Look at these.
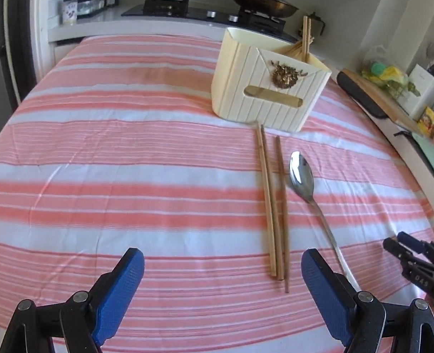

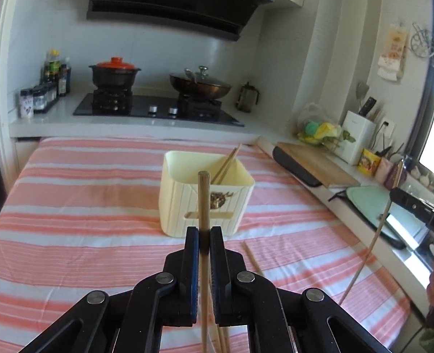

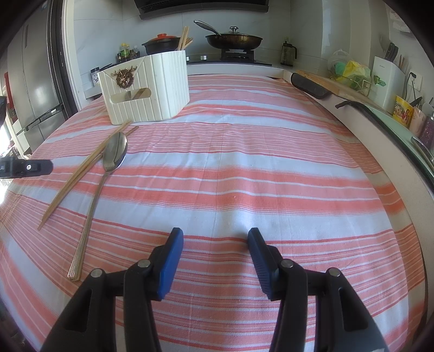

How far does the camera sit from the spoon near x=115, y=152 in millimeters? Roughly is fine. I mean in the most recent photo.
It's roughly 192 mm from the lens.

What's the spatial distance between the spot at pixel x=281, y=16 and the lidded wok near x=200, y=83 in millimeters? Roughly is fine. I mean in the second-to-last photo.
I'd say 741 mm.

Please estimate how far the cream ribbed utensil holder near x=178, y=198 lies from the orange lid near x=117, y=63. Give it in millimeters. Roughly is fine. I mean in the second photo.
Estimated: 799 mm.

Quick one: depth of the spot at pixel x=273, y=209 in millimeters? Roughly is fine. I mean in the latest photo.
Close to 140 mm.

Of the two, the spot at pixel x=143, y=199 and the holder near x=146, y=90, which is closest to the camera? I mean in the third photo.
Pretty sure it's the spot at pixel x=143, y=199.

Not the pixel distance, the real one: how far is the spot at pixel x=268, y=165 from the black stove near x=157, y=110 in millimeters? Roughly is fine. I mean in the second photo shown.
It's about 530 mm.

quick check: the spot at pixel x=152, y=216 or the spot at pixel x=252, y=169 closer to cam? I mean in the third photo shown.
The spot at pixel x=152, y=216 is closer.

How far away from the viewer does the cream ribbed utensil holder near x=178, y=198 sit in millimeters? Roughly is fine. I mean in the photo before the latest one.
The cream ribbed utensil holder near x=178, y=198 sits about 371 mm away.

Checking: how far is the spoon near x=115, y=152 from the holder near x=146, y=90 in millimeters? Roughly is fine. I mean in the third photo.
approx 125 mm

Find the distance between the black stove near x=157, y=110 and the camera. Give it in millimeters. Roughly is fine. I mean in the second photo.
Estimated at 933 mm.

